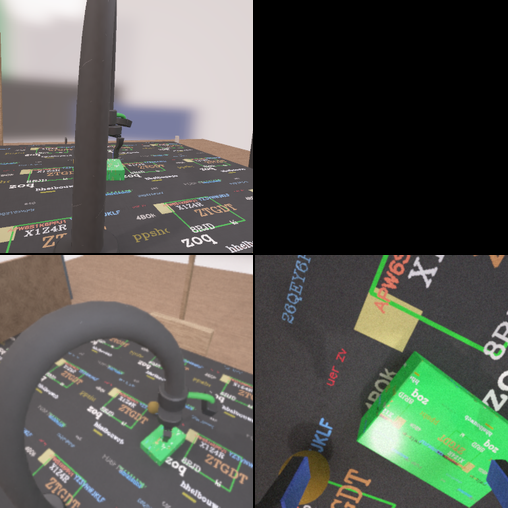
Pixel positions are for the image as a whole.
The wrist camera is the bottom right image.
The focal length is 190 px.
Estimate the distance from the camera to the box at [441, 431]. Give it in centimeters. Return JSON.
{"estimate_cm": 12.5}

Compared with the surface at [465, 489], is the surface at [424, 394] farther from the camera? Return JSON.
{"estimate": false}

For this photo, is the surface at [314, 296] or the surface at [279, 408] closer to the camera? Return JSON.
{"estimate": "surface at [314, 296]"}

